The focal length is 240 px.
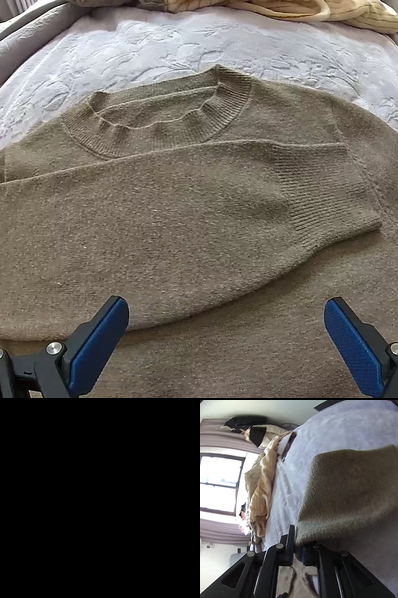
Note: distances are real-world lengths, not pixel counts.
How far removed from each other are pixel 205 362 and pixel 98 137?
0.641ft

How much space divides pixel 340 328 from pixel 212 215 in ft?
0.353

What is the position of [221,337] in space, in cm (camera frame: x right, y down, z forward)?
(1.3, 8.5, 12.7)

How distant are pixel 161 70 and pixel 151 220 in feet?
0.552

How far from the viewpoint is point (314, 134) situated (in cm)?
18.6

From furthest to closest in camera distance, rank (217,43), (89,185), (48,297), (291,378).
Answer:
(217,43), (89,185), (48,297), (291,378)

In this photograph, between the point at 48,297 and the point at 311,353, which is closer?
the point at 311,353

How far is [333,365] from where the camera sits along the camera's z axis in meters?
0.106

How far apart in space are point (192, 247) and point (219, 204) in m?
0.036

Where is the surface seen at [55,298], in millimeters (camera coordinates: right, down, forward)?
(-107, 67, 138)

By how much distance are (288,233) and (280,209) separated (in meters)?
0.018

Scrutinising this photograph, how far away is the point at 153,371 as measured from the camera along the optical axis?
118 mm

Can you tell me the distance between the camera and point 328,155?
0.177 metres

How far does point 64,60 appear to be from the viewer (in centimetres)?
26.3

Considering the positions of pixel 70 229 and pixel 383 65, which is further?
pixel 383 65

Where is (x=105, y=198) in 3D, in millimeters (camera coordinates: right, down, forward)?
(-71, -2, 170)

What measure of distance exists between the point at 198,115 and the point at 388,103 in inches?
9.81

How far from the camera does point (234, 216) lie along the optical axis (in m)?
0.159

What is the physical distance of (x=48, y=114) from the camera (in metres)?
0.214

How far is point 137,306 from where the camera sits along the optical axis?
0.449ft

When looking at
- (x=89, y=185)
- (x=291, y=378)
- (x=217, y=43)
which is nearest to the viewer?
(x=291, y=378)

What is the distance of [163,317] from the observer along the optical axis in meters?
0.133
